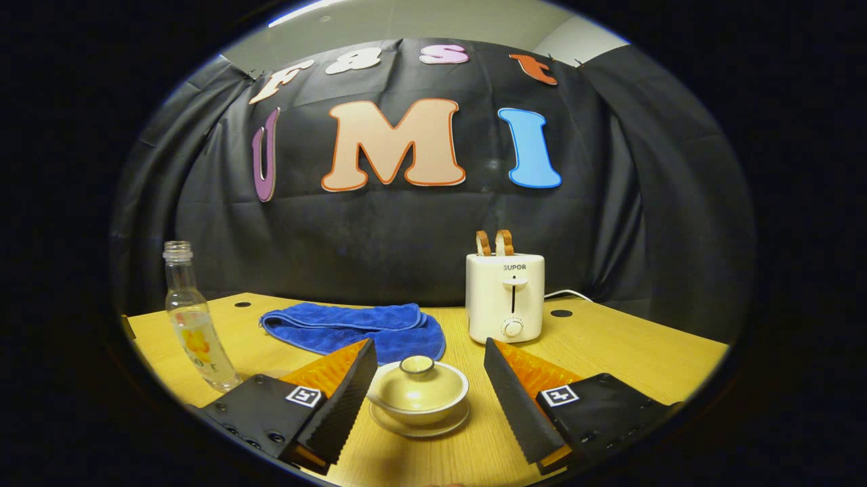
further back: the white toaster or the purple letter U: purple letter U
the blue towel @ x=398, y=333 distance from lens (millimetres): 366
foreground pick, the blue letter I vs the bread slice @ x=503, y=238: bread slice
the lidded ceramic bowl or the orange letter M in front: lidded ceramic bowl
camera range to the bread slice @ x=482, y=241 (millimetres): 423
